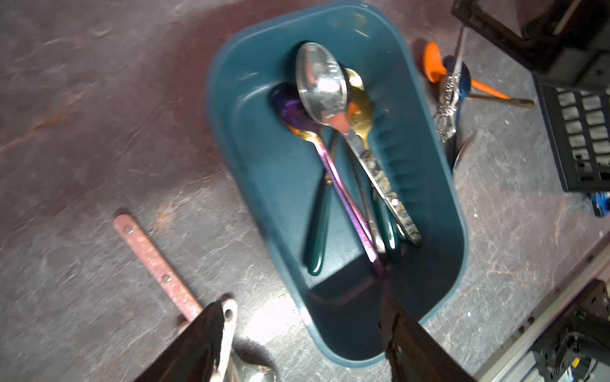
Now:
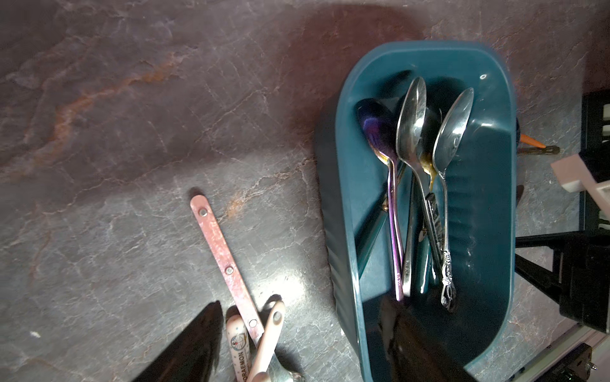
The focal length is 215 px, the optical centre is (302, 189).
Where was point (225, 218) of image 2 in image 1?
[155, 231]
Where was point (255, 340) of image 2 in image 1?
hidden
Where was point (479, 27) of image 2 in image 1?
out of view
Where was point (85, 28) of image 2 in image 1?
out of view
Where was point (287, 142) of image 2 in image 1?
[203, 147]
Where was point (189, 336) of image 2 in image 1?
on the gripper
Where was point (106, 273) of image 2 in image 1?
[49, 306]
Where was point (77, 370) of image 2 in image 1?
out of view
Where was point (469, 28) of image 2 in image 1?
out of view
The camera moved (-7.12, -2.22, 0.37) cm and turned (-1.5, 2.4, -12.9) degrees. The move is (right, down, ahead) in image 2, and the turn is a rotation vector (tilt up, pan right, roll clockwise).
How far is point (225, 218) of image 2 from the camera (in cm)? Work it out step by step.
Same point in image 1: (155, 231)
Lens distortion: small
Without the rotation = (155, 231) rotated by (1.5, -2.4, 12.9) degrees = (137, 191)
Shift in x = 137 - 225 = -88 px
Pixels from centre = 137 - 302 = -165 px
Depth = (focal length · move right - pixels from centre · move ahead) / shift = (215 · (-7.12) - (-165) · 0.37) / (-88) = (-1530.8 - (-61.05)) / (-88) = -1469.75 / (-88) = 16.7 cm
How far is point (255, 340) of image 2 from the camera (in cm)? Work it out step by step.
Same point in image 1: hidden, so can't triangulate
Depth ≈ 17.6 cm
